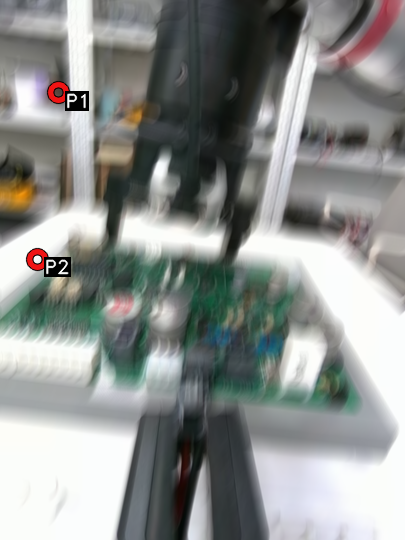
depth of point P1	220.2 centimeters.
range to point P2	55.1 centimeters.
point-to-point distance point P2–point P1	213.5 centimeters.
